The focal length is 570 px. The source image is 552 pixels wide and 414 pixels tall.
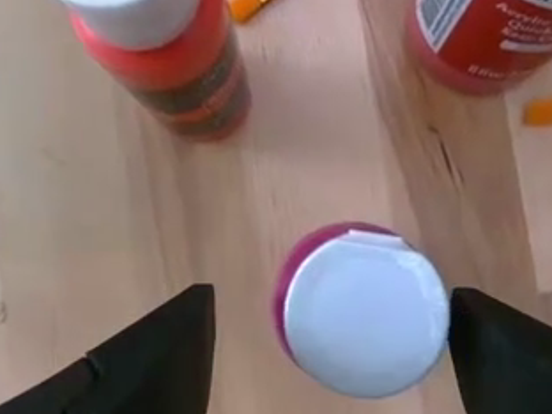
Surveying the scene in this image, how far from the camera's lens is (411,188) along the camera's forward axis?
7.56 inches

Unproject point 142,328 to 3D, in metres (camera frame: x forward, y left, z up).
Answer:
(0.085, 0.020, -0.018)

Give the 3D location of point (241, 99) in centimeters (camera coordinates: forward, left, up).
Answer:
(17.8, 1.1, 3.3)

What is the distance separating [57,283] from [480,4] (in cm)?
15.3

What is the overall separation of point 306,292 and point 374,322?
0.012 m

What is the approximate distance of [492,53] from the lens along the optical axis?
15.8cm

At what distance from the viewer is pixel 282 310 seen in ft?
0.320

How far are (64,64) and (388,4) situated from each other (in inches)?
4.49

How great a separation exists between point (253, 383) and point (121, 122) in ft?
0.323

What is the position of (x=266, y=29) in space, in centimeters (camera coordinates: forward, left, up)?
(20.0, 0.3, 6.1)

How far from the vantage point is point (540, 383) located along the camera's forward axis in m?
0.074

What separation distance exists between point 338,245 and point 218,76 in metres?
0.070

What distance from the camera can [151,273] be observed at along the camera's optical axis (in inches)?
7.54

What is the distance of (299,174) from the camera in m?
0.194

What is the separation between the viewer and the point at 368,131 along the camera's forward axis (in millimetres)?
195

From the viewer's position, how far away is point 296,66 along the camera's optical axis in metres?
0.198

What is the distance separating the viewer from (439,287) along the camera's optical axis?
91 mm

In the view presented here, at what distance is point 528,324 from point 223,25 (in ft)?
0.300
